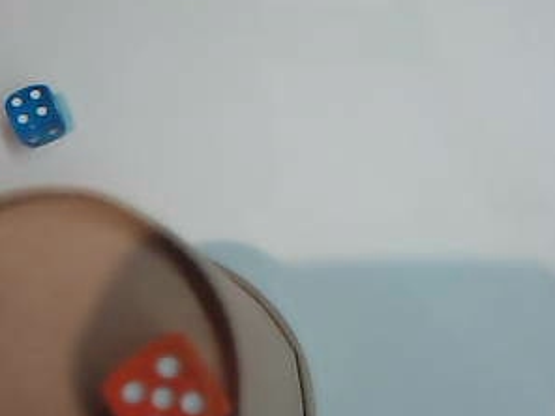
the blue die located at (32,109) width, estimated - 1.2 centimeters
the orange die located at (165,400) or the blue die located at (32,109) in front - the orange die
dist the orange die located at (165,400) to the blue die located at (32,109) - 12.1 centimeters
